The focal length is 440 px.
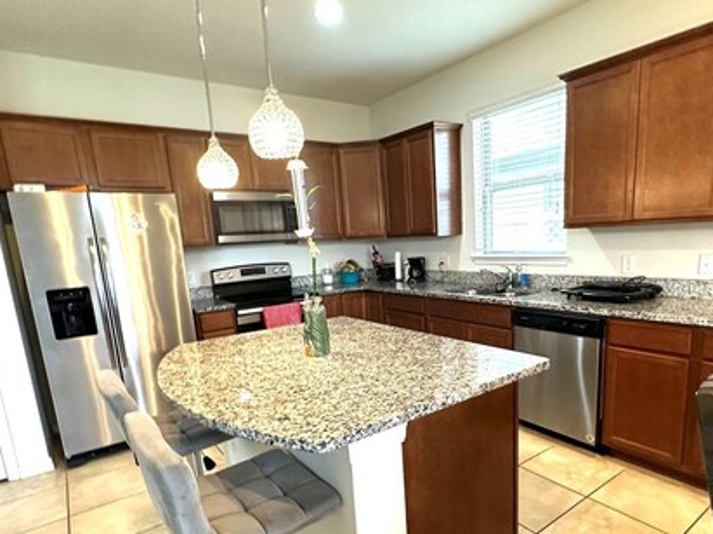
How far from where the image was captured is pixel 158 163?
12.3ft

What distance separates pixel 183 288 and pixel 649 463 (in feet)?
10.5

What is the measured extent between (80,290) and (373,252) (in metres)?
2.79

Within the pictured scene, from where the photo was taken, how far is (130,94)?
12.8ft

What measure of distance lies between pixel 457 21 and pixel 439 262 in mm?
1953

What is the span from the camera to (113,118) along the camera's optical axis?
12.6 ft

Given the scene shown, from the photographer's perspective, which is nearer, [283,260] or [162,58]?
[162,58]

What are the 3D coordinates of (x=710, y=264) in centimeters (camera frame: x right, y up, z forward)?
(201, 1, 236)

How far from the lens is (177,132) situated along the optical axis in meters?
3.81

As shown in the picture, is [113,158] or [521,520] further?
[113,158]

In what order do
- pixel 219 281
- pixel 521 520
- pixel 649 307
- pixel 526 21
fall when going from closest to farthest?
pixel 521 520, pixel 649 307, pixel 526 21, pixel 219 281

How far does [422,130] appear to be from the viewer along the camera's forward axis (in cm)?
397

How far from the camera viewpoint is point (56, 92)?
365 cm

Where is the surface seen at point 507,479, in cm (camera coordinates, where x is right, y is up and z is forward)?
(57, -80, 153)

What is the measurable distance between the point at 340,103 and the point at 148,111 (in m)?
1.89

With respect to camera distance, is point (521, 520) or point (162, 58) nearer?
point (521, 520)

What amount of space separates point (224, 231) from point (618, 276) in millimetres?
3060

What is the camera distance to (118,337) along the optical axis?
307cm

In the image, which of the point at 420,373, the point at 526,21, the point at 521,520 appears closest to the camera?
the point at 420,373

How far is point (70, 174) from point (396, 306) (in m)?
2.65

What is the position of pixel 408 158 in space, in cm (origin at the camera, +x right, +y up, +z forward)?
(50, 95, 417)

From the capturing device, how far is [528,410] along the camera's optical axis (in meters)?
2.80

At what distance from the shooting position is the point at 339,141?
4951mm
